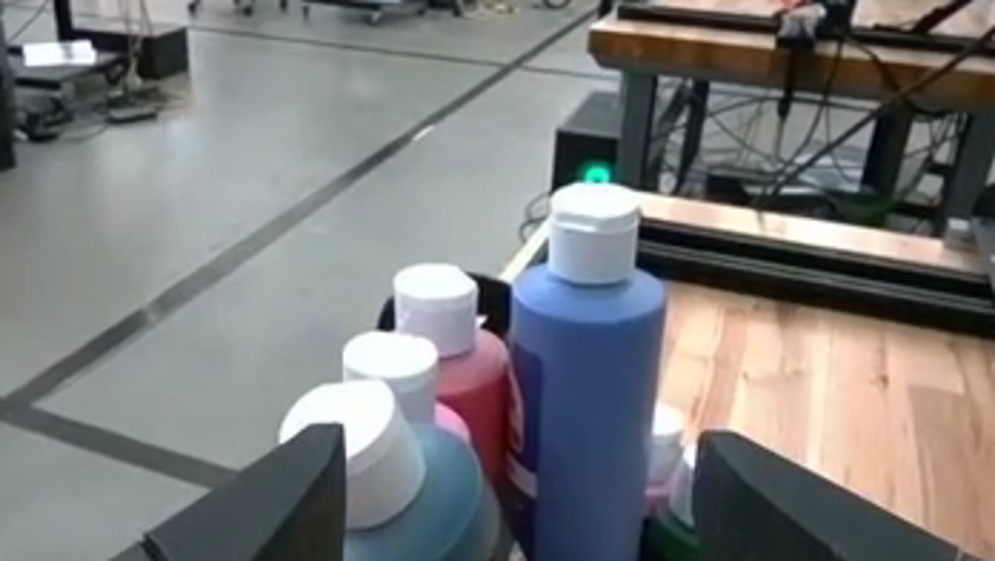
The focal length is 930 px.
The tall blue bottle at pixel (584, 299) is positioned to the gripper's right.
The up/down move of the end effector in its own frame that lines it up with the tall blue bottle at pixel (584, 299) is 34 millimeters down.
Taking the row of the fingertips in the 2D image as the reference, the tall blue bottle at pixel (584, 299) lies above it.
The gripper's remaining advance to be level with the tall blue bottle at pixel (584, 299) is 173 millimeters.
